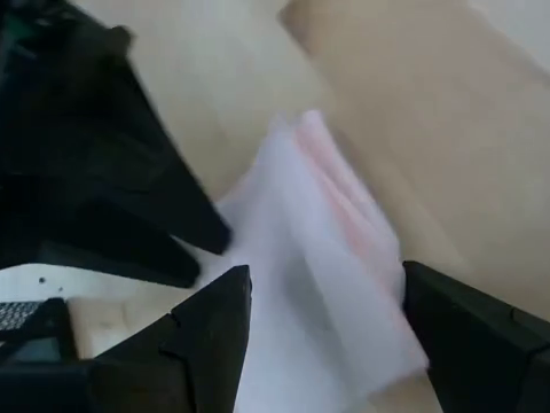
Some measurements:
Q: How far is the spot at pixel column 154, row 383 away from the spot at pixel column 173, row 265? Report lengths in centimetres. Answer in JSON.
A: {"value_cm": 9.2}
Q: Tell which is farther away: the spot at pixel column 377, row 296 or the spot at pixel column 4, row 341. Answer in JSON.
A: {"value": "spot at pixel column 4, row 341"}
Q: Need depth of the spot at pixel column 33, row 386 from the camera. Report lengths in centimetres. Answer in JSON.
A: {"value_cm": 3.7}
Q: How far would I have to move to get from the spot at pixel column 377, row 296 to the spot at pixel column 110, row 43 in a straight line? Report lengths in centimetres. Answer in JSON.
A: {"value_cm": 10.9}
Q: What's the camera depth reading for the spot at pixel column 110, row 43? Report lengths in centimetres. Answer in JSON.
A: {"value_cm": 11.1}
